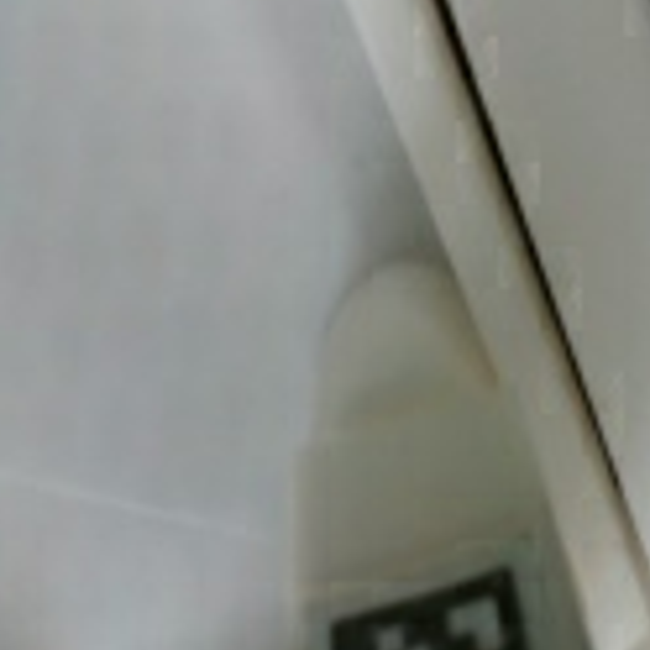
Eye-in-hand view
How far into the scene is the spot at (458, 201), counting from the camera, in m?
0.107 m
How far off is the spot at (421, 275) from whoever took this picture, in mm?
132 mm
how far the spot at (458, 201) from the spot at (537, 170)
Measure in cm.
1.0 cm
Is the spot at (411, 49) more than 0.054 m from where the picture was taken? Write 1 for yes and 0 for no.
1
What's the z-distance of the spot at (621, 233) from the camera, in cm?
10.4 cm
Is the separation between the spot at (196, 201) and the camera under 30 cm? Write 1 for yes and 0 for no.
1
